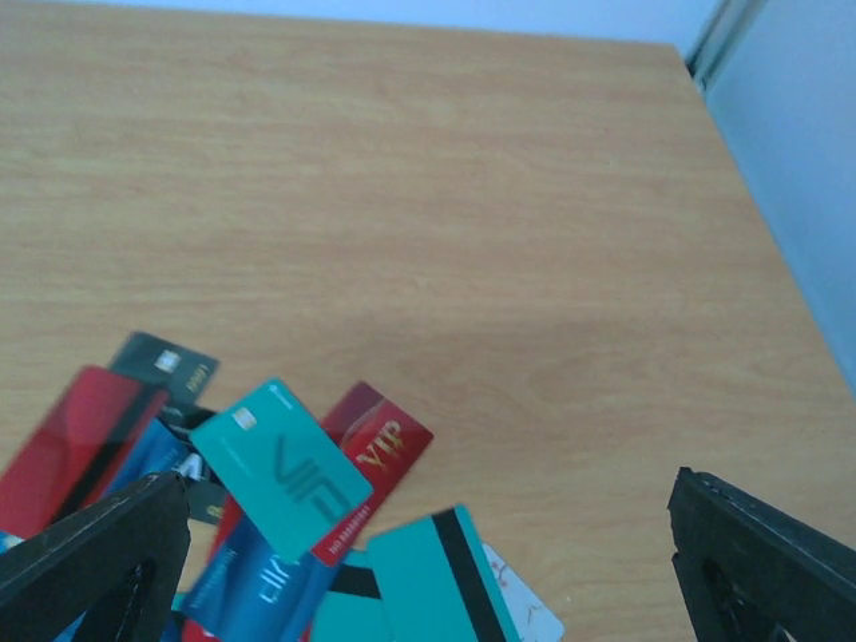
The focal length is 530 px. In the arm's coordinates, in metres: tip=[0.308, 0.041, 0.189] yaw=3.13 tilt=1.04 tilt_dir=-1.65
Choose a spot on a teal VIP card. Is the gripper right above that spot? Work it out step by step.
Teal VIP card: pixel (296, 484)
Spot straight below the gripper: (388, 601)
Gap right in the image ≈ -0.049 m
Gap up in the image ≈ 0.051 m
Image right, in the arm's axes = (cos(yaw), sin(yaw)) = (cos(3.13), sin(3.13)) = (-1.000, 0.012)
Image up, in the arm's axes = (-sin(yaw), cos(yaw)) = (-0.012, -1.000)
Move = gap right × image right + gap up × image up = -0.049 × (-1.000, 0.012) + 0.051 × (-0.012, -1.000) = (0.048, -0.052) m
New position = tip + move = (0.308, 0.041) + (0.048, -0.052) = (0.356, -0.011) m
Distance to move = √(0.048² + (-0.052)²) = 0.071 m
Lined up (within 0.02 m)? 0.071 ≥ 0.02, so no
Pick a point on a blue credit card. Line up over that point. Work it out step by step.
Blue credit card: pixel (438, 587)
Spot straight below the gripper: (388, 601)
Gap right in the image ≈ 0.023 m
Gap up in the image ≈ 0.006 m
Image right, in the arm's axes = (cos(yaw), sin(yaw)) = (cos(3.13), sin(3.13)) = (-1.000, 0.012)
Image up, in the arm's axes = (-sin(yaw), cos(yaw)) = (-0.012, -1.000)
Move = gap right × image right + gap up × image up = 0.023 × (-1.000, 0.012) + 0.006 × (-0.012, -1.000) = (-0.023, -0.006) m
New position = tip + move = (0.308, 0.041) + (-0.023, -0.006) = (0.285, 0.035) m
Distance to move = √((-0.023)² + (-0.006)²) = 0.024 m
Lined up to begin with (within 0.02 m)? 0.024 ≥ 0.02, so no
